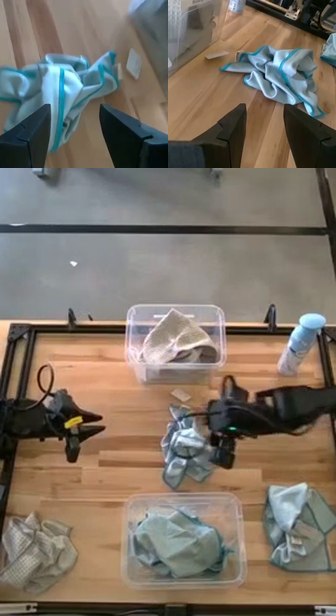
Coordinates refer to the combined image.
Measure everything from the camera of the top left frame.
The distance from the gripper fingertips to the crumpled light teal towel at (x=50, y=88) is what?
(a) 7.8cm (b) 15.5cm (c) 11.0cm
a

